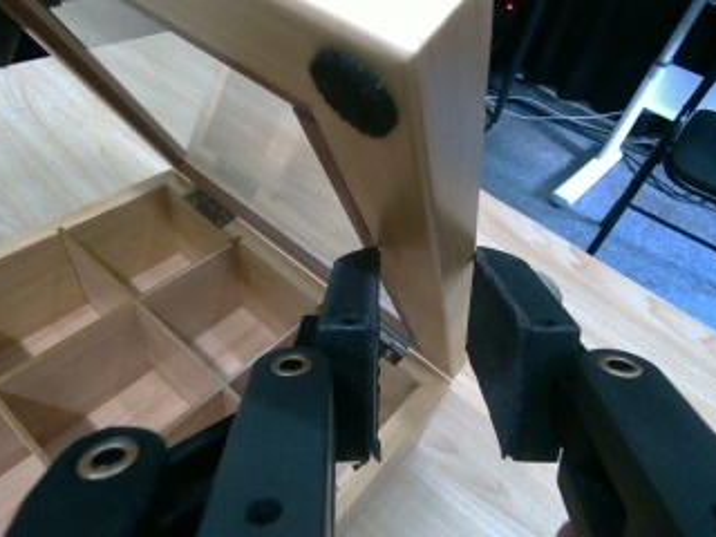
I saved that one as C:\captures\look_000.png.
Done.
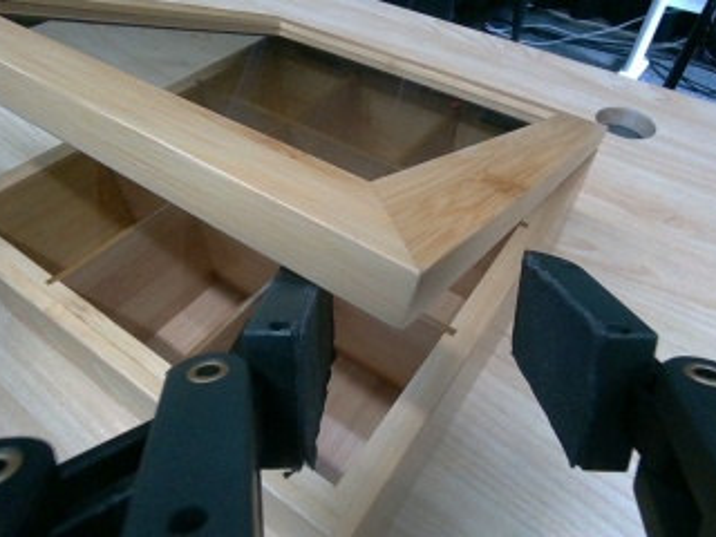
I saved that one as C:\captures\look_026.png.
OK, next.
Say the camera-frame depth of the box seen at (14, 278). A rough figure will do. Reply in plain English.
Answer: The depth is 0.2 m.
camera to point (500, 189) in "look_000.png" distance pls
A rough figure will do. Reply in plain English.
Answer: The depth is 1.6 m.
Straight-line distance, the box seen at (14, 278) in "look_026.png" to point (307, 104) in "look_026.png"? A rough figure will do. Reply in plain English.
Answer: 0.2 m or so.
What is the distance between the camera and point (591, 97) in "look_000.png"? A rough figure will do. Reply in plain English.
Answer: Close to 2.0 m.
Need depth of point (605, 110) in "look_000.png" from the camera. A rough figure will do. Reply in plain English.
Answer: 2.0 m from the camera.
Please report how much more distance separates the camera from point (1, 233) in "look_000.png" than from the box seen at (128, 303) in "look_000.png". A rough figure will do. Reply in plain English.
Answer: Point (1, 233) in "look_000.png" is 0.1 m farther back.
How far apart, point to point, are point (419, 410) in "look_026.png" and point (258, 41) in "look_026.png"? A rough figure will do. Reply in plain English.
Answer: Roughly 0.3 m in a straight line.
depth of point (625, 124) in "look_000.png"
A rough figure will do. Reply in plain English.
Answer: Looks like 1.6 m.
